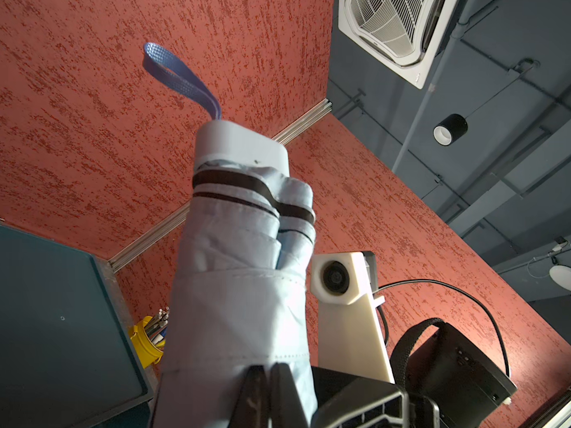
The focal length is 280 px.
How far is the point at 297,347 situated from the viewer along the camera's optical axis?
0.096 metres

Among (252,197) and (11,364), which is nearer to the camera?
(252,197)

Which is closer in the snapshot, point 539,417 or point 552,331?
point 539,417

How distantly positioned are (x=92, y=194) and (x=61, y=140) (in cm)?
17.1

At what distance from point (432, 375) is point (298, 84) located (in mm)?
857

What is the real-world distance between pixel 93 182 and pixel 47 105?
8.28 inches

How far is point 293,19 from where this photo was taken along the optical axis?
71.0 cm

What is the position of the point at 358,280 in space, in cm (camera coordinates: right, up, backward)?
(4.7, -4.1, -18.4)

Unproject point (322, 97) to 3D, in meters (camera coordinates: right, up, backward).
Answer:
(0.133, 0.398, -1.039)

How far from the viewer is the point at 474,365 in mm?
201

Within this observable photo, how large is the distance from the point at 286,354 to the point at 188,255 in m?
0.046

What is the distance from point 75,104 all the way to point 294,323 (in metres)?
0.640

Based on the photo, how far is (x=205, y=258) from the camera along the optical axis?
9.5 cm

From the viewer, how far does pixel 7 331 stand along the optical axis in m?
0.203

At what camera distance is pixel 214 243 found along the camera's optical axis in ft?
0.318

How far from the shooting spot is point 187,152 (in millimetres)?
797

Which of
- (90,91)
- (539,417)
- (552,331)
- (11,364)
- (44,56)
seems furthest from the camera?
(552,331)

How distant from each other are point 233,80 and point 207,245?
0.719 meters

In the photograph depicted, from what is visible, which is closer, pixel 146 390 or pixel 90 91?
pixel 146 390

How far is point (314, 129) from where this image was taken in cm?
104.3

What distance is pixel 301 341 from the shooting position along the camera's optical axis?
0.325 feet

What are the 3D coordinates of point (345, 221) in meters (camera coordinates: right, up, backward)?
(0.189, -0.024, -0.907)

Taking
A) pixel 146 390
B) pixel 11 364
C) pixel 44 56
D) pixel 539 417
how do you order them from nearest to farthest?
pixel 11 364 → pixel 146 390 → pixel 44 56 → pixel 539 417
